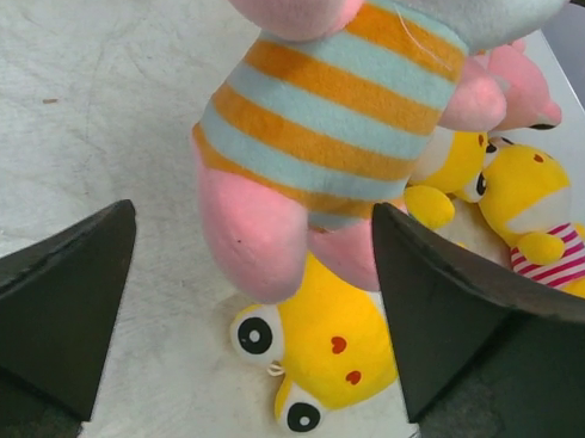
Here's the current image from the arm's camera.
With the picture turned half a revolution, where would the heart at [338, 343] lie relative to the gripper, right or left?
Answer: left
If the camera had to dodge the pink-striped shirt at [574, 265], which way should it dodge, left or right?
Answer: left
